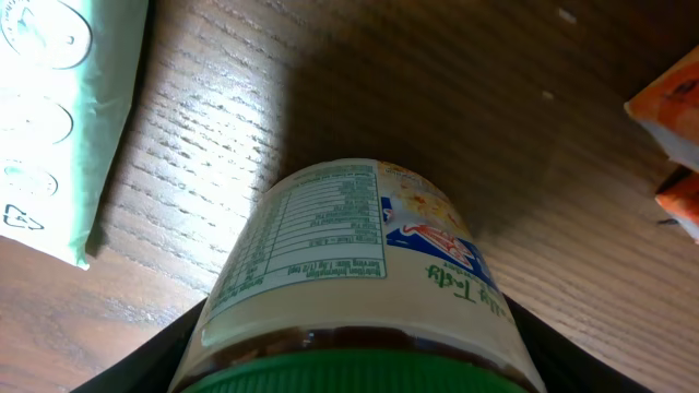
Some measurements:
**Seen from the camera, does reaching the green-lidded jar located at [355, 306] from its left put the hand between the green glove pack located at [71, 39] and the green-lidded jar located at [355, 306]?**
Yes

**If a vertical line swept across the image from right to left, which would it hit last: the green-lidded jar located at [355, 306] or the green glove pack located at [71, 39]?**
The green glove pack

